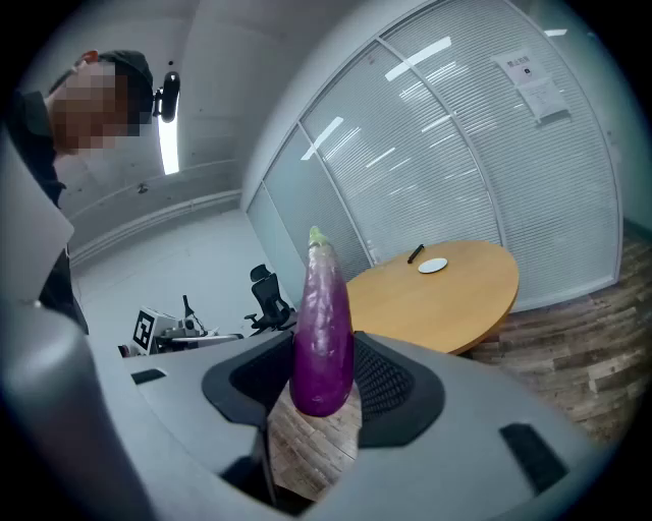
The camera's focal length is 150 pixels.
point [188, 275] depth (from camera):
2.3 metres
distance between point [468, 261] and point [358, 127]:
1.2 metres
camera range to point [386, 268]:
1.1 metres
